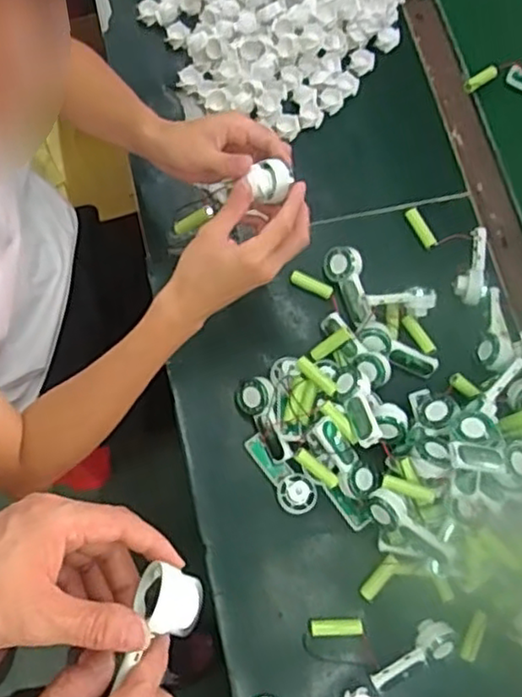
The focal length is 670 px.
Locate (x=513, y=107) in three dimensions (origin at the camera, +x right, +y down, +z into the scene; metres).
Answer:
(0.339, -0.329, 0.947)

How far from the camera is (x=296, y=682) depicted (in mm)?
683

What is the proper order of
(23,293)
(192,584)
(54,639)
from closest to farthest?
(54,639), (192,584), (23,293)

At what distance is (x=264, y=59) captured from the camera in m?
0.84

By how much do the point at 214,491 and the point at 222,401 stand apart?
9.9cm

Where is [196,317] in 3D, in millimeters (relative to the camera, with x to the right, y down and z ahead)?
(-62, -30, 631)

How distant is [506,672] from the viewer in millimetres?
682

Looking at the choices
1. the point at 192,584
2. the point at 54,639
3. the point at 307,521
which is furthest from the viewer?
the point at 307,521

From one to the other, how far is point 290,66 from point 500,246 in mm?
345

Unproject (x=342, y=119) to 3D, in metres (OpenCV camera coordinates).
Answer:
(0.102, -0.292, 0.864)

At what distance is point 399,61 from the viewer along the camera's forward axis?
89.8cm

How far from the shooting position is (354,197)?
0.84 metres

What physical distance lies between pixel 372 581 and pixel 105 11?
85.9cm

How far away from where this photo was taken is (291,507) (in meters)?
0.71

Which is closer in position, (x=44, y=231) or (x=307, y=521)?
(x=307, y=521)

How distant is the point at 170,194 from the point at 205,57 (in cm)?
19.0

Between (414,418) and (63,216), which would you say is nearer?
(414,418)

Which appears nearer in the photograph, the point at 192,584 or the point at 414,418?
the point at 192,584

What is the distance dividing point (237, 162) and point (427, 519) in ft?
1.30

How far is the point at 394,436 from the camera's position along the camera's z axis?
2.369 feet

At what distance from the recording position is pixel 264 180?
24.23 inches

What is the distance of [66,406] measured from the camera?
0.64m

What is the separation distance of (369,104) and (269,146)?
29.5 centimetres
